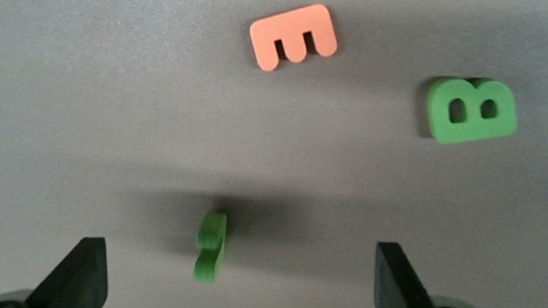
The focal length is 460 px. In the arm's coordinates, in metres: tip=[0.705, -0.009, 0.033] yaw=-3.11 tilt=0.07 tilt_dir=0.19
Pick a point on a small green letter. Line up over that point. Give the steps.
Small green letter: at (209, 247)
Going straight down, the gripper lands at: (251, 227)
Gap right in the picture ≈ -0.014 m
Gap up in the picture ≈ 0.000 m
Picture right, in the arm's axes = (cos(yaw), sin(yaw)) = (cos(-3.11), sin(-3.11)) = (-1.000, -0.032)
Picture up, in the arm's axes = (-sin(yaw), cos(yaw)) = (0.032, -1.000)
Move = gap right · picture right + gap up · picture up = -0.014 · (-1.000, -0.032) + 0.000 · (0.032, -1.000) = (0.014, 0.000) m
New position = tip + move = (0.705, -0.009) + (0.014, 0.000) = (0.719, -0.009) m
Length of the move = √(0.014² + 0.000²) = 0.014 m
Lined up to begin with (within 0.02 m)? 0.014 < 0.02, so yes
